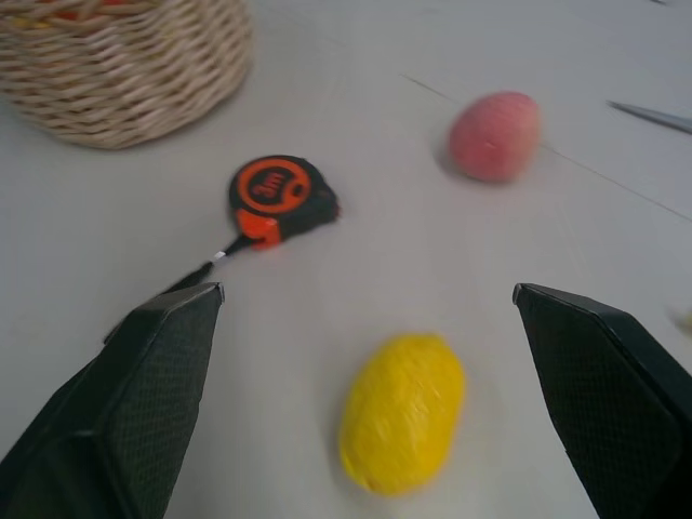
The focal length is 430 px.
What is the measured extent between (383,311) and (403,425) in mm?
84

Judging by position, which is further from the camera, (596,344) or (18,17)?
(18,17)

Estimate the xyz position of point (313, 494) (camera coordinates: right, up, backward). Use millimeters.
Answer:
(-14, -116, -209)

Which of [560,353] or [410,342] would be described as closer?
[560,353]

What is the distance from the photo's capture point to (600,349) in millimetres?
70

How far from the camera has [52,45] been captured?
0.853 feet

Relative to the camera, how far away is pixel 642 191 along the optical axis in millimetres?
329

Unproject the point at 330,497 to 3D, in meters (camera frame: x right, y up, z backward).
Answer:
(-0.005, -0.118, -0.209)

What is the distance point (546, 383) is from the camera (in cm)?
8.9

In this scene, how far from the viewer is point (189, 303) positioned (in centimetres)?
8.2

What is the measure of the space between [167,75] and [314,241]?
0.156 meters

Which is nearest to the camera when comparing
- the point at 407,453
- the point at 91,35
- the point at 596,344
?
the point at 596,344

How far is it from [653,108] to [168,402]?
0.479 metres

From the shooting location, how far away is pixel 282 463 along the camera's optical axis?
216 millimetres

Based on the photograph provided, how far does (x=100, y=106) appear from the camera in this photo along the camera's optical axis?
0.296 metres

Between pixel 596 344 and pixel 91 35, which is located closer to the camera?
pixel 596 344

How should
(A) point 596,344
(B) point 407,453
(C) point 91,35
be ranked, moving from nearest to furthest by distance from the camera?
(A) point 596,344
(B) point 407,453
(C) point 91,35

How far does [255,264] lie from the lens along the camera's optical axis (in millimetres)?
286

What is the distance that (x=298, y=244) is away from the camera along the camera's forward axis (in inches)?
11.60

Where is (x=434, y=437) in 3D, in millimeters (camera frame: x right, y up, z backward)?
(42, -81, -191)

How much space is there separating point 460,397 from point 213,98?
0.285 meters

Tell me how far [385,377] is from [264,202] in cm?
14.0

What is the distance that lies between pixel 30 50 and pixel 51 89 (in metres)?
0.028
